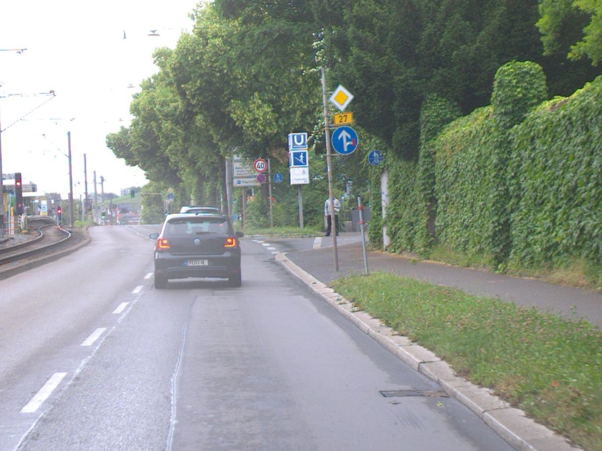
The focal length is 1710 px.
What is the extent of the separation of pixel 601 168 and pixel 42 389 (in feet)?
38.6

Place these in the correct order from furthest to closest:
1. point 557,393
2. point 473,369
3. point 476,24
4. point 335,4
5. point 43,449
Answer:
point 335,4 → point 476,24 → point 473,369 → point 557,393 → point 43,449

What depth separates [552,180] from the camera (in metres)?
27.0

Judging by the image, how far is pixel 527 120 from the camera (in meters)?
29.7

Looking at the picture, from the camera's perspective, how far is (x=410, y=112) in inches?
1511

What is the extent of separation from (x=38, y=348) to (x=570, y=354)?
7.18 m

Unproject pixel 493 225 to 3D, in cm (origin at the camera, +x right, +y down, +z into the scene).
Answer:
(366, 1, 3252)

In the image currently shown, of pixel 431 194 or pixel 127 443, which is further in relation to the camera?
pixel 431 194

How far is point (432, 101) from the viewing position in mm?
38140

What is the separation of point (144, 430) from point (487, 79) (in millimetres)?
26909

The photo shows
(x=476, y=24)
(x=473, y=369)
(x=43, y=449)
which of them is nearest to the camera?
(x=43, y=449)

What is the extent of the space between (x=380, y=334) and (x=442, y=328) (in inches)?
122

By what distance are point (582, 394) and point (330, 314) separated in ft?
44.0

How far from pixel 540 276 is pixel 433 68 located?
1234 centimetres

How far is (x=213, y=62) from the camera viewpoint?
75874mm

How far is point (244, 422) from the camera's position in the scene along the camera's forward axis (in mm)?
12275

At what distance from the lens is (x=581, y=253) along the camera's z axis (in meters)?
25.4

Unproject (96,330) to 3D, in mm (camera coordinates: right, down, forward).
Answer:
(-2614, 1335, 21739)

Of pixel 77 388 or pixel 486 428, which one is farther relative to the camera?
pixel 77 388

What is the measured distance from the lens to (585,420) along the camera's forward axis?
419 inches

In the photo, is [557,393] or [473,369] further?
[473,369]

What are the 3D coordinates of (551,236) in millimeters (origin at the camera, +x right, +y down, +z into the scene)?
(3988, 179, 27286)

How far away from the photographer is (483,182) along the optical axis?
110 ft
